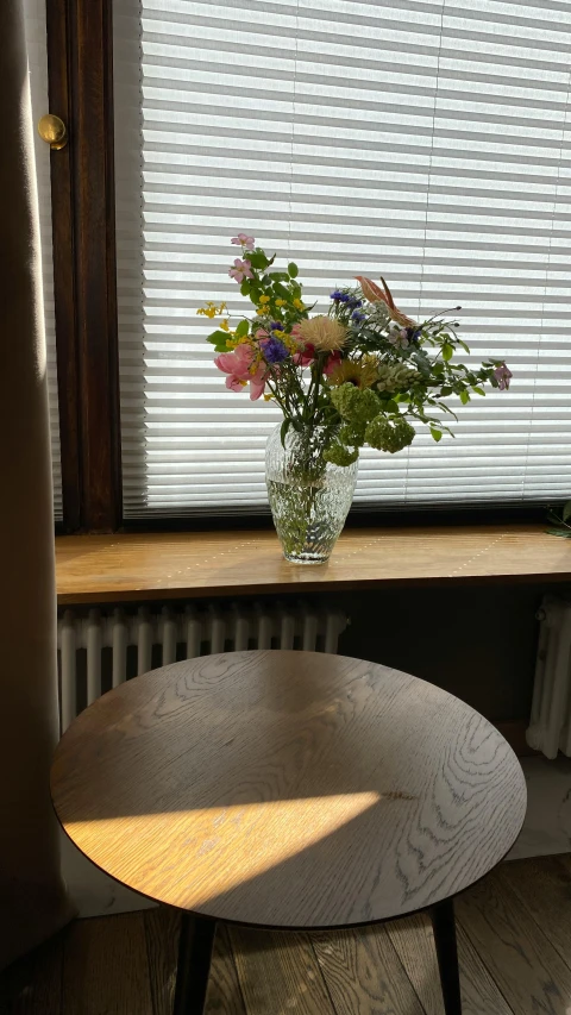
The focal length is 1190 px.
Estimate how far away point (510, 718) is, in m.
2.730
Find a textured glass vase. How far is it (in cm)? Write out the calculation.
Position in the image: (307, 494)
Edge pixels: (290, 427), (317, 563)
Size in the image = √((317 − 290)² + (563 − 427)²) = 139 px
True size ≈ 25.0 cm
Distance from the camera = focal length × true size ÷ size in the image = 1190 × 25.0 ÷ 139 = 214.0 cm
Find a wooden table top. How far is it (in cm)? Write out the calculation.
Position in the image: (288, 790)
Edge pixels: (52, 776), (524, 801)
Size in the image = √((524 − 52)² + (801 − 776)²) = 473 px
True size ≈ 64.4 cm
Distance from the camera = focal length × true size ÷ size in the image = 1190 × 64.4 ÷ 473 = 162.0 cm
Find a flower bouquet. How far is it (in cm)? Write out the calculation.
Position in the image: (336, 386)
Edge pixels: (293, 262), (326, 559)
Size in the image = √((326 − 293)² + (559 − 262)²) = 299 px
True size ≈ 51.5 cm
Distance from the camera = focal length × true size ÷ size in the image = 1190 × 51.5 ÷ 299 = 205.0 cm
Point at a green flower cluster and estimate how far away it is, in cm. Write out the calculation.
Position in the image: (365, 425)
Edge pixels: (333, 405), (413, 439)
Size in the image = √((413 − 333)² + (439 − 405)²) = 87 px
True size ≈ 14.2 cm
Distance from the camera = focal length × true size ÷ size in the image = 1190 × 14.2 ÷ 87 = 194.2 cm
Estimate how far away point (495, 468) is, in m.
2.593
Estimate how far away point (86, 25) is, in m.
2.108
